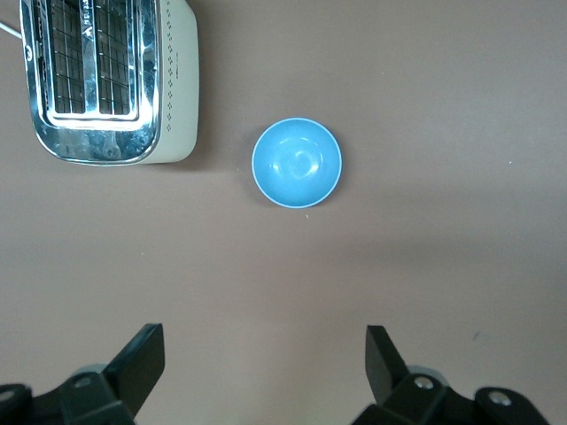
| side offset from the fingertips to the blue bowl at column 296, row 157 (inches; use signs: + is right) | 1.0 |
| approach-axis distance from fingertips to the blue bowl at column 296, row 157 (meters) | 0.414 |
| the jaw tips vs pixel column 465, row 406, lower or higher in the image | higher |
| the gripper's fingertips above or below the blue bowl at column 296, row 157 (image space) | below |
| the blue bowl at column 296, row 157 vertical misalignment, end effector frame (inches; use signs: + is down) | -4.9 |
